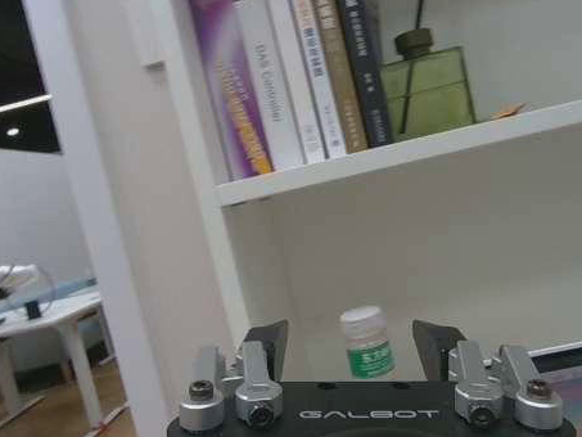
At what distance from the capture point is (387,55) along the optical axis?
2.121ft

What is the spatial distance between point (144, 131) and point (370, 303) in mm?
387

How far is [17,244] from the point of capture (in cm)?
490.5

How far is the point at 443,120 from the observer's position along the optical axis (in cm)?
52.4

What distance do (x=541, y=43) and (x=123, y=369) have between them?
2.332 feet

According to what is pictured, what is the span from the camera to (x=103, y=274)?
2.357 feet

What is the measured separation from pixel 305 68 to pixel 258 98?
0.053m

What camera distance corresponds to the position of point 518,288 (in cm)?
64.4

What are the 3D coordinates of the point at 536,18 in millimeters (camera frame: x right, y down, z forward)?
(311, -254, 618)

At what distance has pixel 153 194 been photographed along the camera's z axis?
71.2 centimetres

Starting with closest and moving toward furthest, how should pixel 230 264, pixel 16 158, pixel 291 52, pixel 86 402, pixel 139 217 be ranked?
1. pixel 230 264
2. pixel 291 52
3. pixel 139 217
4. pixel 86 402
5. pixel 16 158

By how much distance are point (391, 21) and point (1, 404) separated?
15.018ft

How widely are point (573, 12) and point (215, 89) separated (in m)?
0.466

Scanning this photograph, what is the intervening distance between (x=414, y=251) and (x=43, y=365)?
176.53 inches

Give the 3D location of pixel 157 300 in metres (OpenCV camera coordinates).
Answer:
(-0.187, 0.115, 0.723)

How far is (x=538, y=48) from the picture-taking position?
62.0cm

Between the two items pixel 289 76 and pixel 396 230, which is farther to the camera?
pixel 396 230

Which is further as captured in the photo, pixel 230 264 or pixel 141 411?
pixel 141 411

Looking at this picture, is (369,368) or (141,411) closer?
(369,368)

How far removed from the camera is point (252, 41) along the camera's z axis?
1.594 ft

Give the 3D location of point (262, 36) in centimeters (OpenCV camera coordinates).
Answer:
(-2.7, -17.3, 48.4)

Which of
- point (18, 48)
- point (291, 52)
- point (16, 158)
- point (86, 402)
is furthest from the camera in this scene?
point (18, 48)

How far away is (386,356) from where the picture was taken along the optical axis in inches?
17.87
